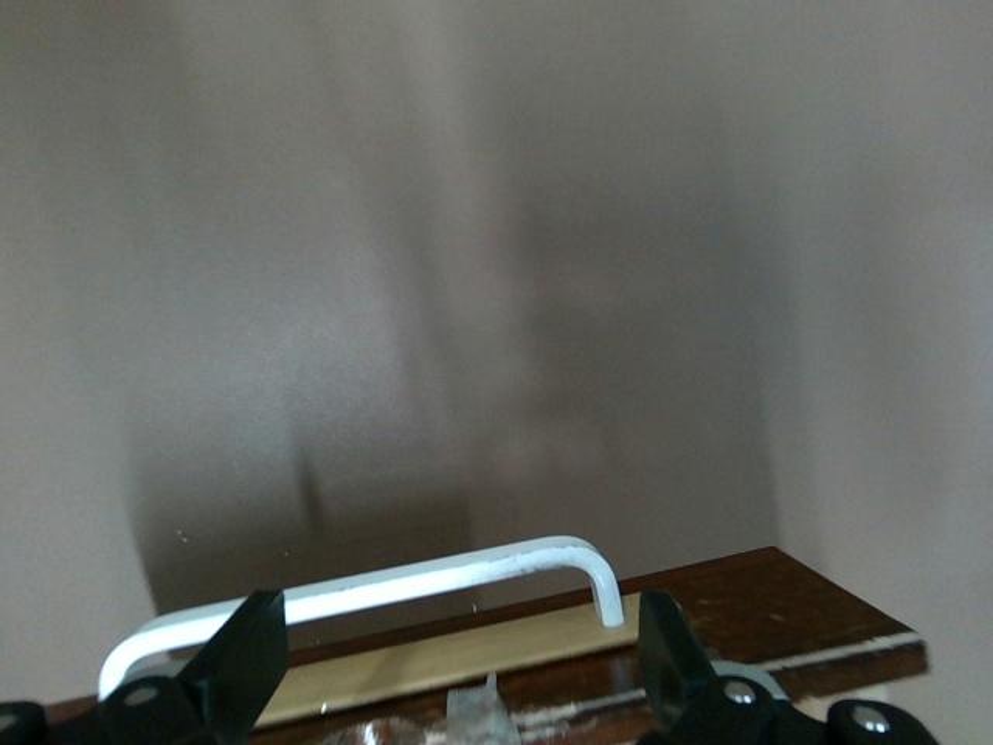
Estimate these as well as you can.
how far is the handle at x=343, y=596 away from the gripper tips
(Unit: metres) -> 0.052 m
